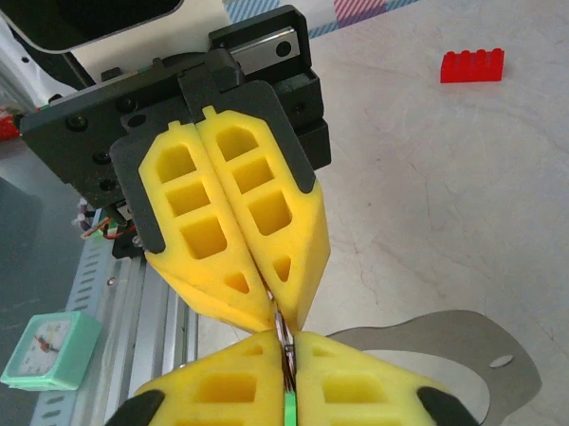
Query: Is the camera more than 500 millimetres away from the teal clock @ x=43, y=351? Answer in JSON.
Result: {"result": false}
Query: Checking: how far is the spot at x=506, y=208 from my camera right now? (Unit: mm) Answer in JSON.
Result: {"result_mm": 310}
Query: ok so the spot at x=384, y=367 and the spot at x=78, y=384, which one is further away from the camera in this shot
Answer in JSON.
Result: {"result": "spot at x=78, y=384"}
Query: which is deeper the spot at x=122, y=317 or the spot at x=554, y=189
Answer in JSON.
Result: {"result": "spot at x=122, y=317"}
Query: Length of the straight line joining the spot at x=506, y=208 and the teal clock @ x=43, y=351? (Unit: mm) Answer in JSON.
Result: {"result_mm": 416}
